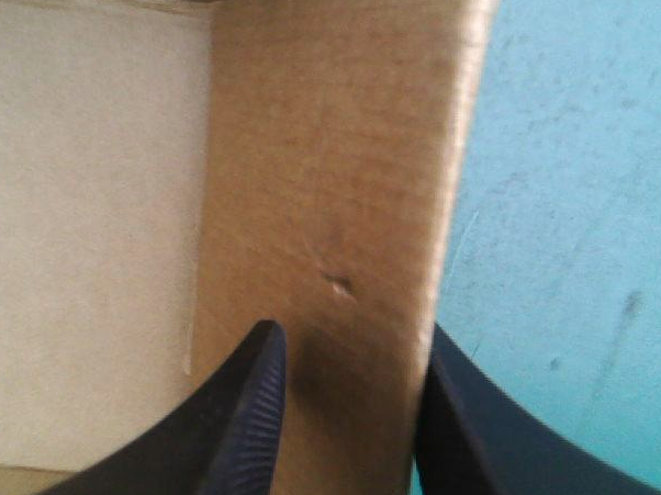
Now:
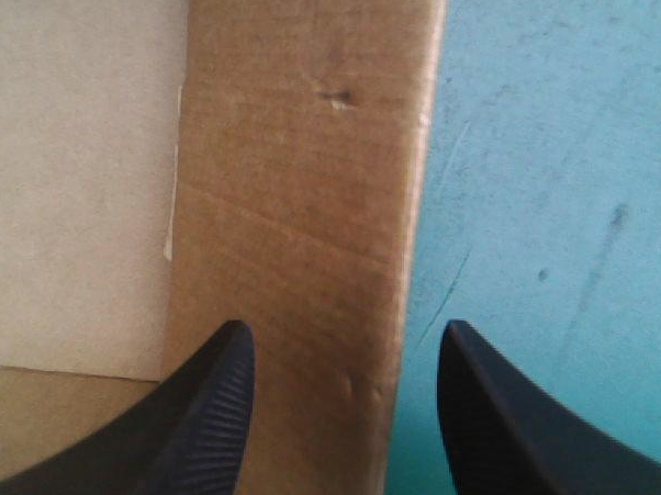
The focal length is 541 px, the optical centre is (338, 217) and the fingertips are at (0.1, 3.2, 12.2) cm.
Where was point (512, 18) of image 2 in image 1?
[521, 104]
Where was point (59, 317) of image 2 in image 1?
[67, 418]
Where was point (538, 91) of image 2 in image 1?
[548, 178]
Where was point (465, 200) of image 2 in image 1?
[474, 289]
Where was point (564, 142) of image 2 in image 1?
[576, 229]
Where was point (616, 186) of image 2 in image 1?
[629, 273]
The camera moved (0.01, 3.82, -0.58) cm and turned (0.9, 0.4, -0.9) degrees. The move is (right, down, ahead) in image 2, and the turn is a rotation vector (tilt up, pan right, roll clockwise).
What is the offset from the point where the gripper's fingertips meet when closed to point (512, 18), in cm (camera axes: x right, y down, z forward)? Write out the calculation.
Same point in image 1: (521, 104)
Lens distortion: small
Without the rotation = (521, 104) rotated by (-0.9, -0.4, 0.9) degrees = (518, 116)
Shift in y = 116 - 18 = 98 px
Pixels from centre = 116 - 217 = -101 px
Depth = (focal length · move down - pixels from centre · move ahead) / shift = (541 · 3.82 - (-101) · (-0.58)) / 98 = (2066.62 - 58.58) / 98 = 2008.04 / 98 = 20.5 cm
Right of the camera = (x - centre x) · depth / focal length = (512 - 338) · 20.5 / 541 = 6.6 cm
Down from the camera = (y - centre y) · depth / focal length = (18 - 217) · 20.5 / 541 = -7.5 cm
From the fingertips = (right, down, depth) - fingertips = (6.6, -7.5, 20.5) - (0.1, 3.2, 12.2) = (6.5, -10.7, 8.3) cm
Between the fingers? no
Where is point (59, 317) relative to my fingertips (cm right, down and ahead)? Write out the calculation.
Same point in image 1: (67, 418)
Lens distortion: small
Without the rotation = (67, 418) rotated by (-0.9, -0.4, 0.9) degrees = (57, 424)
Shift in y = 424 - 317 = 107 px
Pixels from centre = 424 - 217 = 207 px
Depth = (focal length · move down - pixels from centre · move ahead) / shift = (541 · 3.82 - 207 · (-0.58)) / 107 = (2066.62 - (-120.06)) / 107 = 2186.68 / 107 = 20.4 cm
Right of the camera ≈ -10.3 cm
Down from the camera ≈ 3.8 cm
From the fingertips = (right, down, depth) - fingertips = (-10.3, 3.8, 20.4) - (0.1, 3.2, 12.2) = (-10.4, 0.6, 8.2) cm
Between the fingers? no
